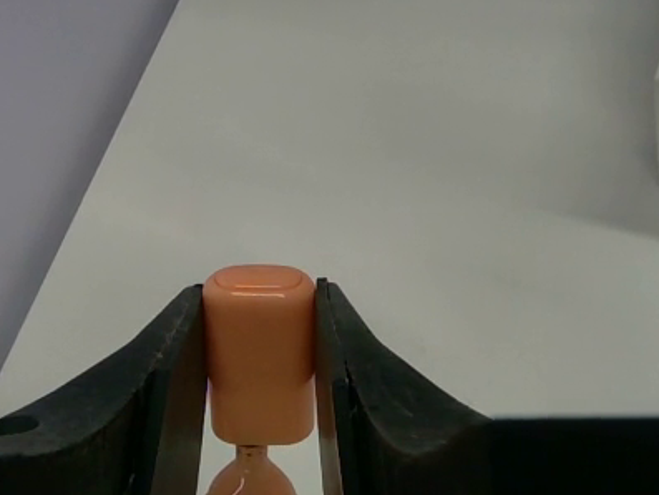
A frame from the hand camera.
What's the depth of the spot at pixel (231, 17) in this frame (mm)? 608
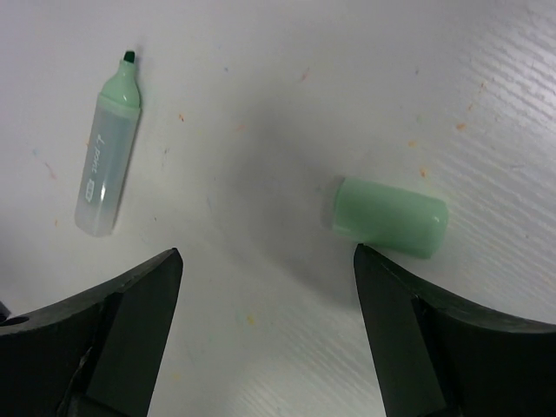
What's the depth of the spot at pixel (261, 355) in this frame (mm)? 182
